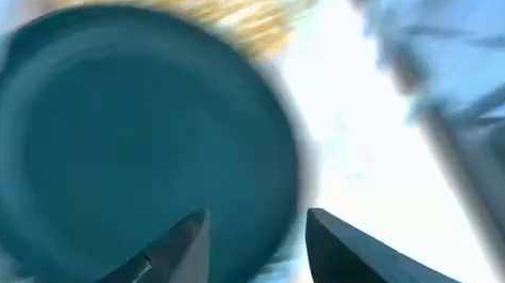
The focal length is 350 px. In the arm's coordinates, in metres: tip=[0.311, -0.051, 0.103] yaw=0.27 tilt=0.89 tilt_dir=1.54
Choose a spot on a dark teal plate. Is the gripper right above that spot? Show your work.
Dark teal plate: pixel (127, 132)
Spot straight below the gripper: (188, 279)
Error right in the image ≈ -0.048 m
Error up in the image ≈ 0.082 m
Image right, in the arm's axes = (cos(yaw), sin(yaw)) = (cos(0.27), sin(0.27)) = (0.964, 0.267)
Image up, in the arm's axes = (-sin(yaw), cos(yaw)) = (-0.267, 0.964)
Move = error right × image right + error up × image up = -0.048 × (0.964, 0.267) + 0.082 × (-0.267, 0.964) = (-0.068, 0.066) m
New position = tip + move = (0.311, -0.051) + (-0.068, 0.066) = (0.243, 0.015) m
Distance to move = √((-0.068)² + 0.066²) = 0.095 m
Lined up (within 0.02 m)? 0.095 ≥ 0.02, so no
